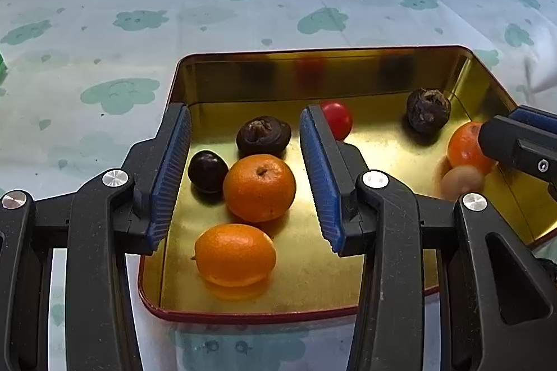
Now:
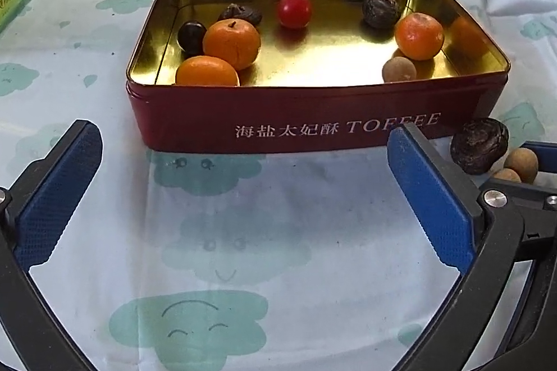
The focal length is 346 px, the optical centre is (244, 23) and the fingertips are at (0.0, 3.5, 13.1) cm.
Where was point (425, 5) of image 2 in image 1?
[470, 89]
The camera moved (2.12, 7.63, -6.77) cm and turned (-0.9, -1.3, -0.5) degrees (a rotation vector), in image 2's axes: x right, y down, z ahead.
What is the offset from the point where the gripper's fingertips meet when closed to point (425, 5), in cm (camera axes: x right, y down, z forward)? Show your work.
Same point in image 1: (470, 89)
Lens distortion: too large to triangulate
Estimated depth ≈ 29.2 cm
Right of the camera ≈ 16.9 cm
Down from the camera ≈ -1.7 cm
From the fingertips = (right, down, depth) − fingertips = (16.9, -1.7, 29.2) − (0.0, 3.5, 13.1) = (16.9, -5.2, 16.1) cm
If I closed now, would that point be between the fingertips? no
